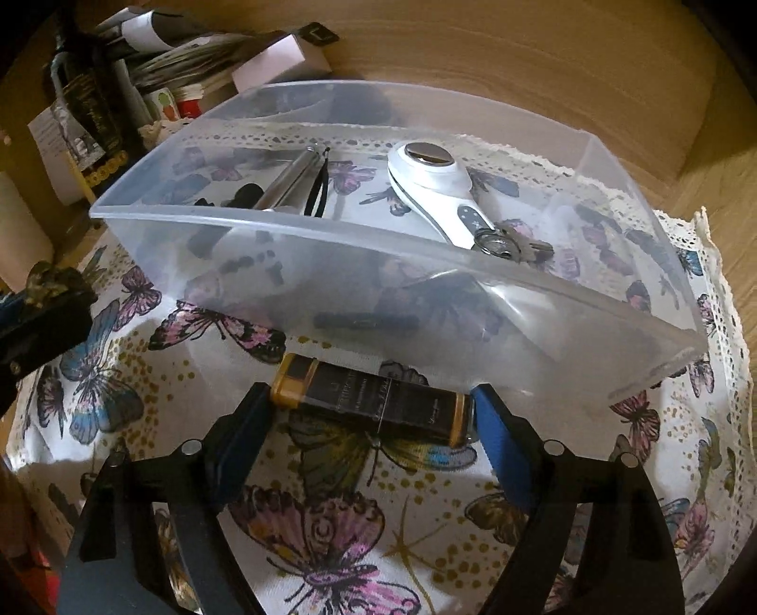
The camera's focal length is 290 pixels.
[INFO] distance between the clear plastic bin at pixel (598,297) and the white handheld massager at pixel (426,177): 4.6 inches
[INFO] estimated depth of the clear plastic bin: 2.2 inches
